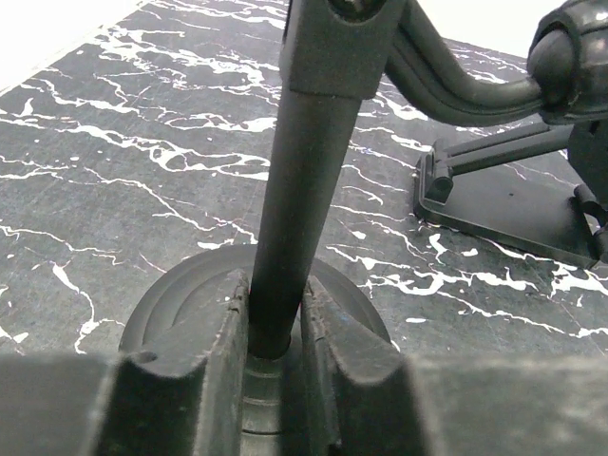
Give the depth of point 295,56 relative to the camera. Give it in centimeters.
7.2 centimeters or so.

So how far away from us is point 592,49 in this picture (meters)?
The depth is 0.143 meters.

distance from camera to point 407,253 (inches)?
Its depth is about 9.4 inches.

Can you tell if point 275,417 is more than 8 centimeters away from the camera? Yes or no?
yes

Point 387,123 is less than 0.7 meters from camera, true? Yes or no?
yes

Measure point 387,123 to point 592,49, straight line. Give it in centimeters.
About 20.5 centimeters apart.

